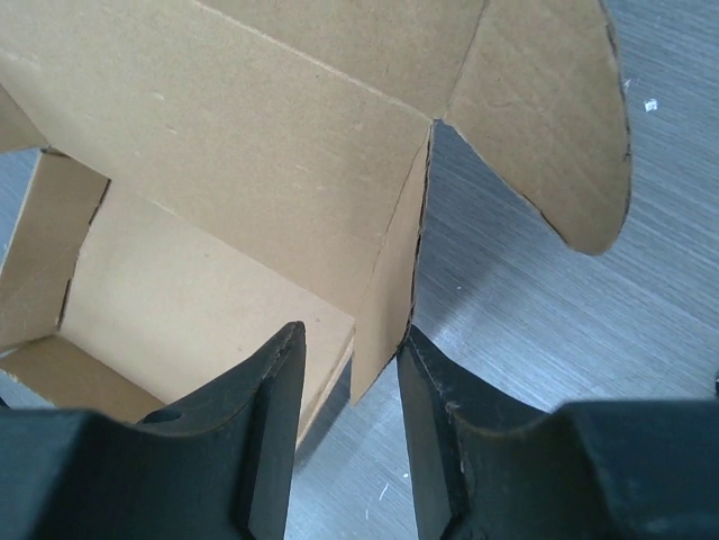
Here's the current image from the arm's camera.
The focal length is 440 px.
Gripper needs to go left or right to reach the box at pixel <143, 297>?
left
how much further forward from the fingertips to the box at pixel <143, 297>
approximately 156 millimeters
